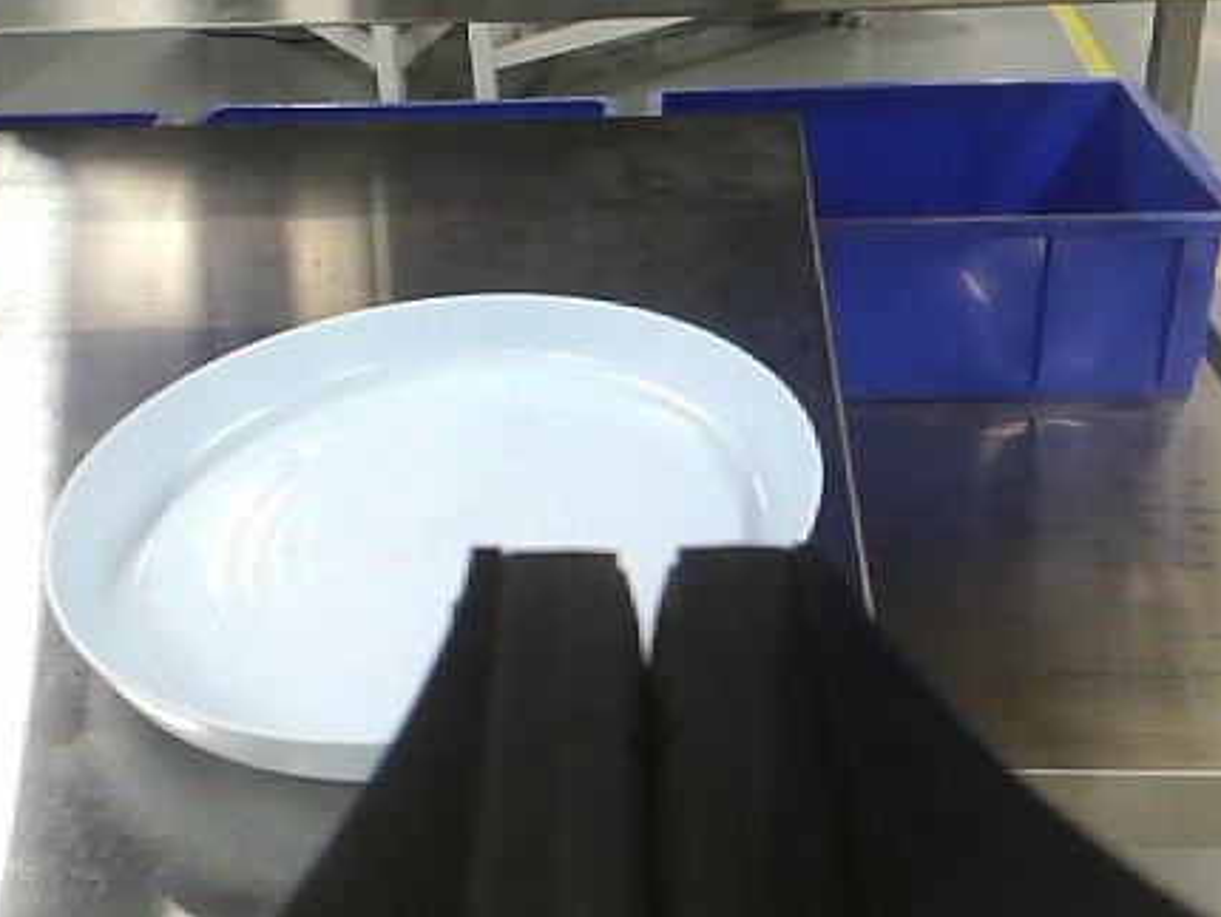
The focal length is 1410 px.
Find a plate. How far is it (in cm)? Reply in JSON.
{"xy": [256, 546], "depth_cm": 35.4}
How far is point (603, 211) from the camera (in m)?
0.540
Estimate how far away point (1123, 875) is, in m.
0.074
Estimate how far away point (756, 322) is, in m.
0.451
